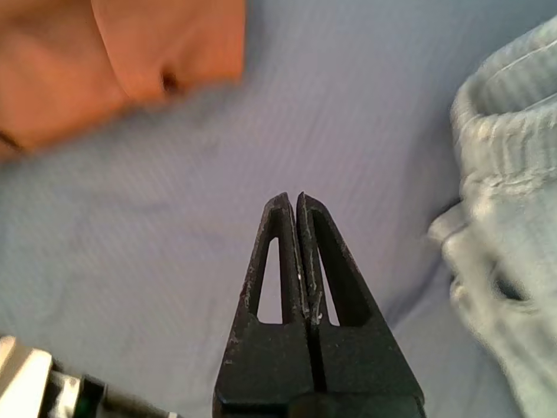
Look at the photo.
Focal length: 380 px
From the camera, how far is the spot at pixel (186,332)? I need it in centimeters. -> I'd estimate 29.2cm.
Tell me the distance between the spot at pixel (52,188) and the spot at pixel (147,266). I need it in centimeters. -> I get 8.9cm.
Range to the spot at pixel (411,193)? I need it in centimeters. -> The depth is 26.9cm.
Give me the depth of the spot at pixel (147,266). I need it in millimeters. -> Maybe 283mm.
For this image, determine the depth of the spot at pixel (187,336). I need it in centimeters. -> I'd say 29.3cm.
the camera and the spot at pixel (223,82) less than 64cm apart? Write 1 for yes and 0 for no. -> 1
